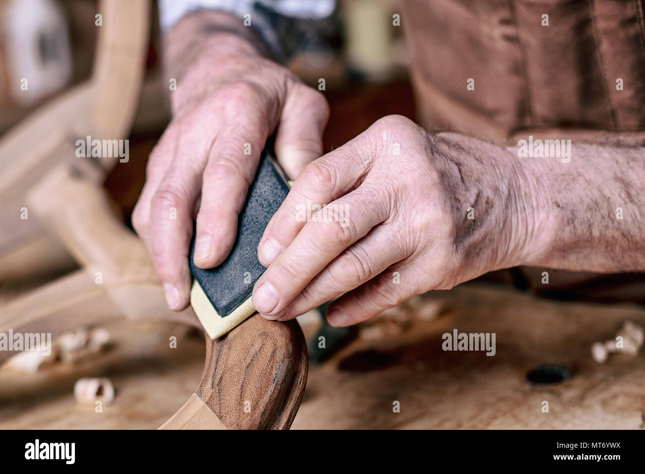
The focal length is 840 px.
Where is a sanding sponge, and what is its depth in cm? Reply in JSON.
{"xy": [242, 261], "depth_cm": 38.9}
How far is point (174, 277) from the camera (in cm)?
40.7
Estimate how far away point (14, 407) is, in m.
0.473
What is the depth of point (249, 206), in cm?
40.3
